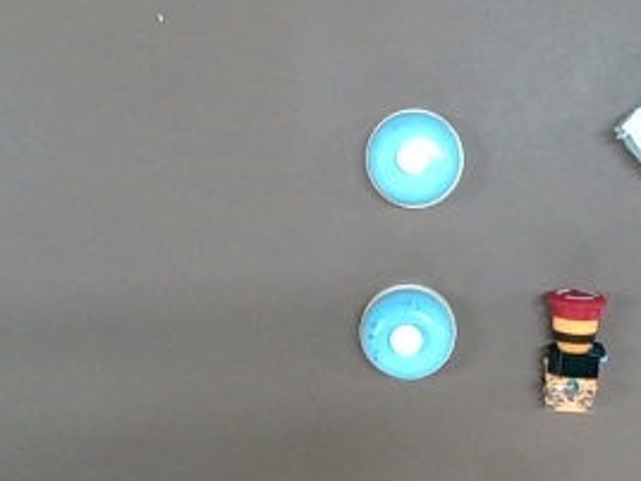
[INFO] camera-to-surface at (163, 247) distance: 25.2 inches
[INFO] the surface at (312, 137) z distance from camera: 24.5 inches
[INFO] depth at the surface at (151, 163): 25.1 inches
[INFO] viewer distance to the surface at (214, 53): 24.7 inches
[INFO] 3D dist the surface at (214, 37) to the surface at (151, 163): 3.7 inches
